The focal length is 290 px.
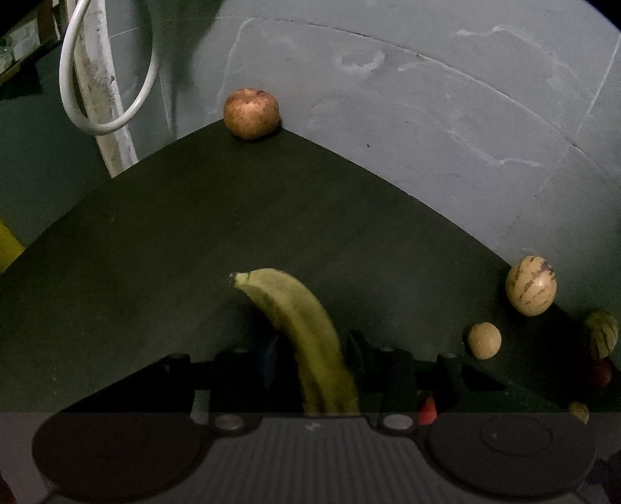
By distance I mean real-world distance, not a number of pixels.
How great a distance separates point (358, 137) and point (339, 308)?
0.187 meters

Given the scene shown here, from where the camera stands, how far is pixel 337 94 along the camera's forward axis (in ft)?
0.847

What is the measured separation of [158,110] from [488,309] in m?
0.641

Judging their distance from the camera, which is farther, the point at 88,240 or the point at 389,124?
the point at 389,124

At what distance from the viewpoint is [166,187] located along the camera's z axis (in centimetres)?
24.9

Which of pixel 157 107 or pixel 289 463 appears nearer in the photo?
pixel 289 463

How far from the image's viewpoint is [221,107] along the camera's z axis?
1.226 feet

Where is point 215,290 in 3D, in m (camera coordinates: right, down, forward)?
(-0.072, 0.015, 0.198)

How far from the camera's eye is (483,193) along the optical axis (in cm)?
23.2

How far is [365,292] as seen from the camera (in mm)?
213

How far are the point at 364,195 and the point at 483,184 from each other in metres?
0.118

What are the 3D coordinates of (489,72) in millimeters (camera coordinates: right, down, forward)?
(137, -156, 155)

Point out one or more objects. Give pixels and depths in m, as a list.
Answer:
- dark table (156, 239): 0.215 m
- yellow-green banana (295, 311): 0.153 m

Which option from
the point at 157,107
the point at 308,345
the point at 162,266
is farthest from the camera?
the point at 157,107

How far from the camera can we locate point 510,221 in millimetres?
229

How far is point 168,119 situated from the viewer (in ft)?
1.604

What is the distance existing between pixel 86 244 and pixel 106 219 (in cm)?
3.1

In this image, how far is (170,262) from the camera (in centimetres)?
20.6
